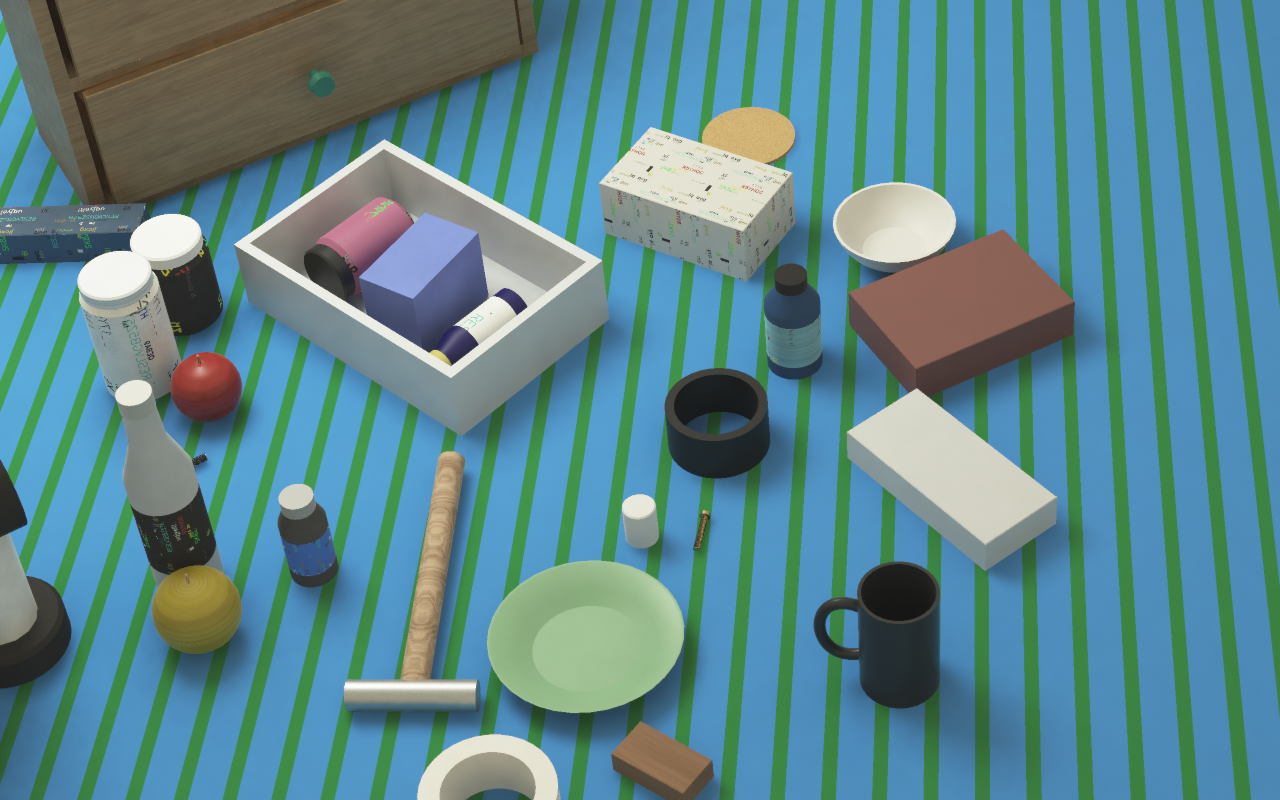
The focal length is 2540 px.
[request] Less than 5 feet from the camera: is that where the box near <961, 314> is?
[reply] nope
[request] What is the direct line distance between the spot at <472, 533> and the bolt near <701, 529>, in feet? Number only.
[reply] 0.7
[request] distance from camera to the block near <662, 764>, in feet? Number only.
[reply] 6.6
[request] distance the box near <961, 314> and the block near <662, 764>
(in feet) Number only.
[reply] 1.8
